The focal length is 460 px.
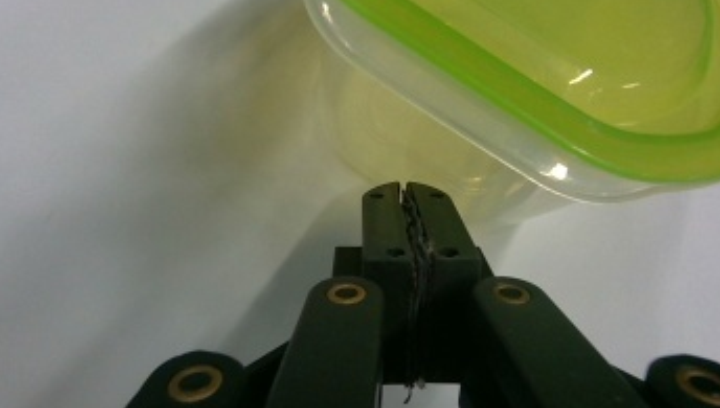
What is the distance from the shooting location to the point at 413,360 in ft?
0.26

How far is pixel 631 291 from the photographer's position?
0.13 m

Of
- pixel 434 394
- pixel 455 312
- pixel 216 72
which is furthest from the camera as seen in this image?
pixel 216 72

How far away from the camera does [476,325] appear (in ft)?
0.23

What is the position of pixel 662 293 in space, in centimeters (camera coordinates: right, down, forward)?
(8.6, 2.6, 12.8)

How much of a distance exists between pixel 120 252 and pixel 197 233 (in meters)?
0.02

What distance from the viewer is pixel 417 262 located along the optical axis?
0.259 feet

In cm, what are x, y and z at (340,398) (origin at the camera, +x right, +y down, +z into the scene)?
(-0.2, 2.2, 5.1)

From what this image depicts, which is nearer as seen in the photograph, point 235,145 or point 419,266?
point 419,266

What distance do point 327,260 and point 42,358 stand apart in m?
0.06

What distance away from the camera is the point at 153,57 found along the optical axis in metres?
0.12

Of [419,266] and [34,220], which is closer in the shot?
[419,266]

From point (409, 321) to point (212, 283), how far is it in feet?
0.16

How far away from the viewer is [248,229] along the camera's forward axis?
109mm

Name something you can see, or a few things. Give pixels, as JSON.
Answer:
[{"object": "green-lidded container", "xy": [587, 72]}]

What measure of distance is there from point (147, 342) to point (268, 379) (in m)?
0.04

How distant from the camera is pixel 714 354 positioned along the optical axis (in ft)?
0.40

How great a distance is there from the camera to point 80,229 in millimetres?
100
